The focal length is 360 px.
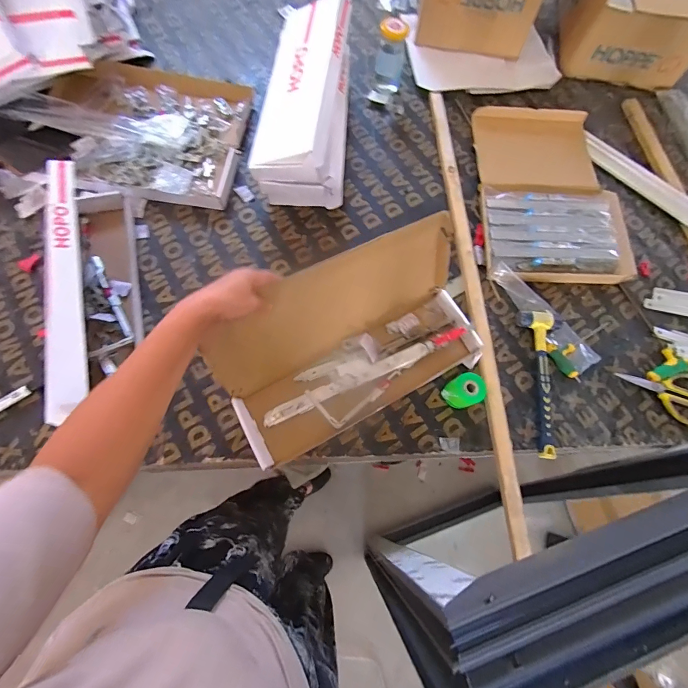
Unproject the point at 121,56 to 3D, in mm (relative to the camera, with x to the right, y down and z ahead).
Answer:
(-512, -662, 841)

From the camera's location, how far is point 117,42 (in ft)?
2.69

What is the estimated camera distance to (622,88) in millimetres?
907

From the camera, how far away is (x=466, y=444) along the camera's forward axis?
63.1 cm

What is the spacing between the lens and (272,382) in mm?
617

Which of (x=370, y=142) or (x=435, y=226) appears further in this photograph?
(x=370, y=142)

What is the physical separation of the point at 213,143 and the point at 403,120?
43.1cm

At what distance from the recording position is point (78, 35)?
27.50 inches

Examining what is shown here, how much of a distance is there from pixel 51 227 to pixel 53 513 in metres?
0.51

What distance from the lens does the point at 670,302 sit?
2.316ft

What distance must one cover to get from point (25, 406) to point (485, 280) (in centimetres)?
85.2

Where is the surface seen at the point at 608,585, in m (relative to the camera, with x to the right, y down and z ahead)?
(0.184, 0.169, 0.254)

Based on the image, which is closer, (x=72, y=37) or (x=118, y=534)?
(x=72, y=37)

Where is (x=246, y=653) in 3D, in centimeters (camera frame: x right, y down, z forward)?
(-7.6, 24.3, 28.7)

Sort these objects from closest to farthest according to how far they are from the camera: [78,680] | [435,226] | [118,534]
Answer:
1. [78,680]
2. [435,226]
3. [118,534]

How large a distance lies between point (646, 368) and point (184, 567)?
0.82 meters

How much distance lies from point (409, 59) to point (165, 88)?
582mm

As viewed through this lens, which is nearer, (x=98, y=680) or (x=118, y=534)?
(x=98, y=680)

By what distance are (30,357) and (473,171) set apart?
3.087 feet

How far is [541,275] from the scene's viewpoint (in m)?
0.72

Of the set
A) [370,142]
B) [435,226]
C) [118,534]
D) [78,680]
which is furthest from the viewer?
[118,534]

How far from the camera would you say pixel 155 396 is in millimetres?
380

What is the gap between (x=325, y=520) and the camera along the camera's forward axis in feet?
4.65
